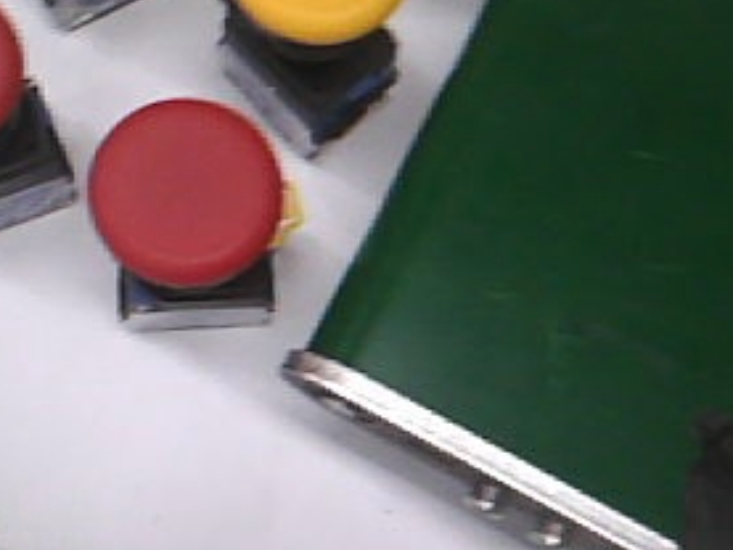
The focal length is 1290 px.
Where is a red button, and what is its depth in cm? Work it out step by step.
Position in the image: (186, 186)
Edge pixels: (88, 193), (281, 193)
Size in the image = 281 - 88 = 193 px
Physical size ≈ 3.7 cm
Distance = focal length × physical size / size in the image = 1290 × 3.7 / 193 = 24.7 cm
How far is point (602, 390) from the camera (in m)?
0.249
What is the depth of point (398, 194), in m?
0.261
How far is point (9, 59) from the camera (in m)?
0.255
